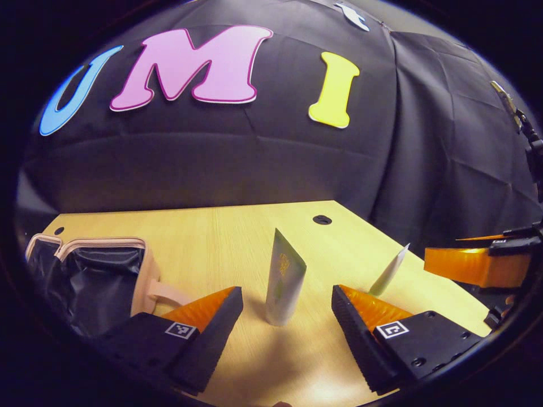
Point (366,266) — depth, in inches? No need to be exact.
Depth: 13 in.
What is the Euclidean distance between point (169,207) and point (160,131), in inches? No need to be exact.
My estimate is 9 in.
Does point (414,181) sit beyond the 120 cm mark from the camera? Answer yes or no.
no
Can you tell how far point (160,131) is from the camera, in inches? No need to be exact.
Point (160,131) sits about 13 in away.
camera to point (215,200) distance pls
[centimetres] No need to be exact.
47 cm or so.
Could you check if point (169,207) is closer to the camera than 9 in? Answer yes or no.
no
